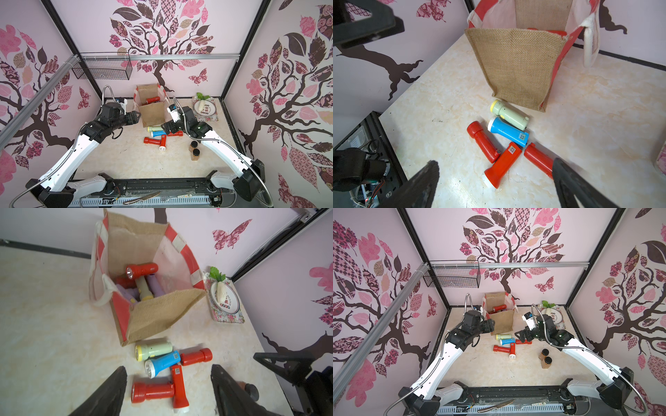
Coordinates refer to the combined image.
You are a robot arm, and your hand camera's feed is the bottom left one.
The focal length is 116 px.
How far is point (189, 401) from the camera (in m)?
0.377
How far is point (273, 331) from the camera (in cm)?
65.5
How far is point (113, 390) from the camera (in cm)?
7.7
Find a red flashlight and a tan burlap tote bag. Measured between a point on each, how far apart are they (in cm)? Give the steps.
Red flashlight: at (142, 270), depth ≈ 39.6 cm
Tan burlap tote bag: at (162, 314), depth ≈ 28.3 cm
Offset in the image plane ≈ 15.4 cm
Depth offset = 39.6 − 28.3 = 11.3 cm
Distance = √(offset in the image plane² + depth offset²) = √(15.4² + 11.3²) = 19.1 cm
